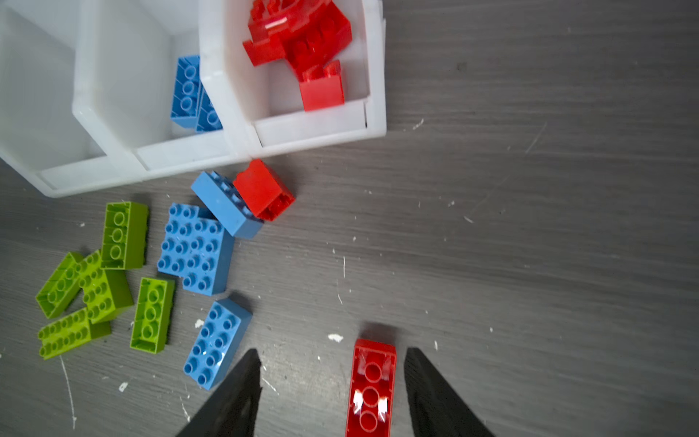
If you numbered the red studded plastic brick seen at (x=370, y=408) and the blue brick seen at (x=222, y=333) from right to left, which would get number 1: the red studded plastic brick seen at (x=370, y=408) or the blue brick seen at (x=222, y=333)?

the red studded plastic brick

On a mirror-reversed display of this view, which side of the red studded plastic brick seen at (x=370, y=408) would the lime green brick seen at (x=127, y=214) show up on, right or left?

right

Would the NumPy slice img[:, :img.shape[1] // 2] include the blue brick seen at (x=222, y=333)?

yes

